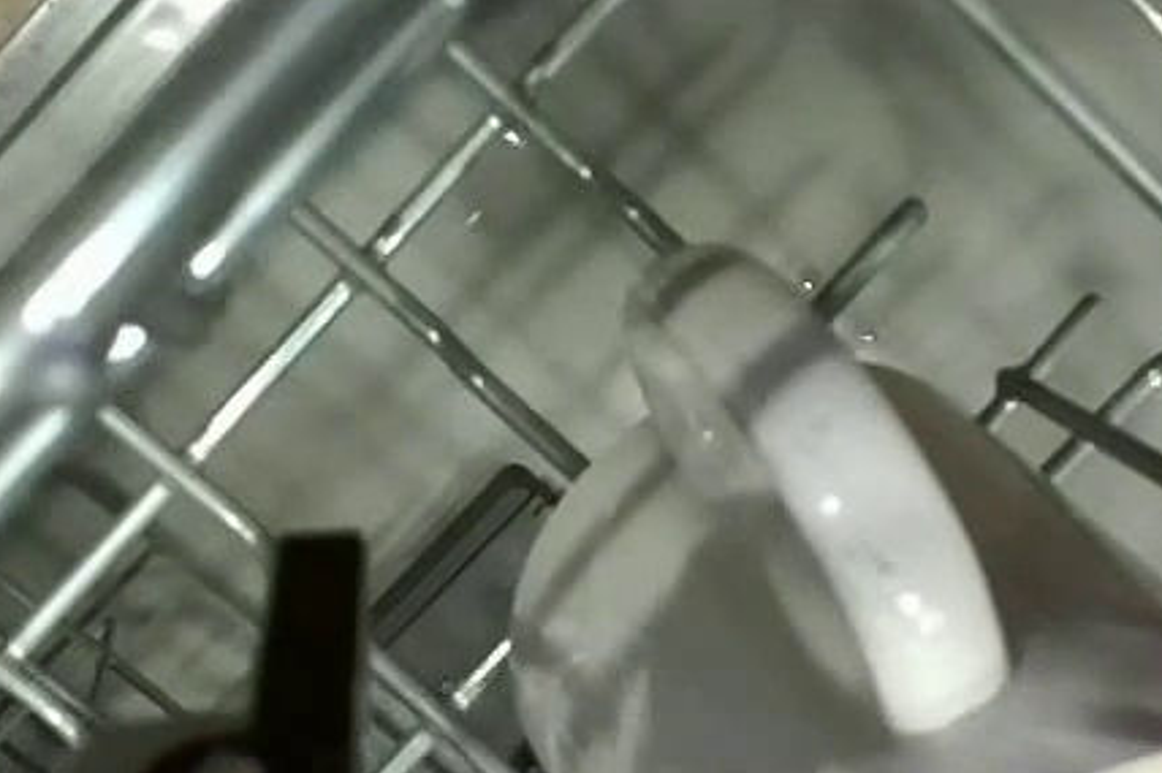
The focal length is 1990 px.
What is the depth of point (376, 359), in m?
0.702
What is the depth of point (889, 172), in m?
0.694
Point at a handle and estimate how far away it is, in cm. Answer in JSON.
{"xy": [785, 435], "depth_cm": 20.0}
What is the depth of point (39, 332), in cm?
10.4
